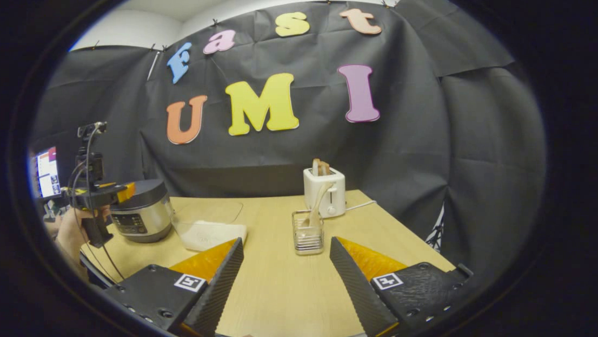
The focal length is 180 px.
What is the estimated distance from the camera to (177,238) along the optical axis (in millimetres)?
427

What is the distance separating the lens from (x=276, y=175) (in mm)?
819

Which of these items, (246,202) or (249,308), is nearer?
(249,308)

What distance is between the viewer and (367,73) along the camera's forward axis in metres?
0.63

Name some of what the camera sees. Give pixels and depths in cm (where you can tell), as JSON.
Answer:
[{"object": "white toaster", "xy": [315, 187]}, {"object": "chopstick holder", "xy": [309, 233], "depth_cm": 39.0}, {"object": "rice cooker", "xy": [143, 211], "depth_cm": 34.5}]

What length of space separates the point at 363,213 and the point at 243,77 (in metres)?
0.88

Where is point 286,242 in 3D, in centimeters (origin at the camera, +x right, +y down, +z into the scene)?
(-2.9, 22.7, 44.7)

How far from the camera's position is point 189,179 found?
0.87m

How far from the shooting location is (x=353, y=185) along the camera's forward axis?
2.748 ft

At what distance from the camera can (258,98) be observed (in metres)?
0.76

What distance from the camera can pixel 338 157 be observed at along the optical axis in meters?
0.78

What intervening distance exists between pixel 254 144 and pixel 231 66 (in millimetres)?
514

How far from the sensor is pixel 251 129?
78.6 cm

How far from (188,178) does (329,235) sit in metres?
0.84

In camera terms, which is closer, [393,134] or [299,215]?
[299,215]

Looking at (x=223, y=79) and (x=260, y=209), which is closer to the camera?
(x=260, y=209)

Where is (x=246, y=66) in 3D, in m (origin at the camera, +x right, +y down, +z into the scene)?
(-0.252, -0.598, 0.745)

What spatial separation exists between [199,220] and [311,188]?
17.28 inches
